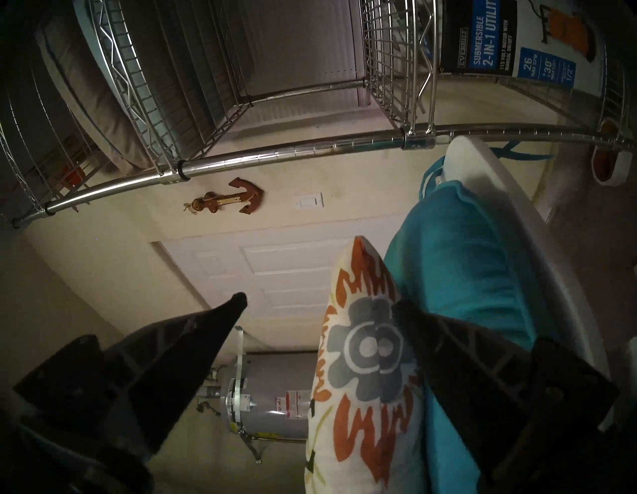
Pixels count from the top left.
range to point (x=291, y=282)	141.3 centimetres
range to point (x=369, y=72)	58.4 centimetres
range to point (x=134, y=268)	132.7 centimetres
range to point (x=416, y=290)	19.8 centimetres
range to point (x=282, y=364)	178.0 centimetres
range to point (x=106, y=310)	174.0 centimetres
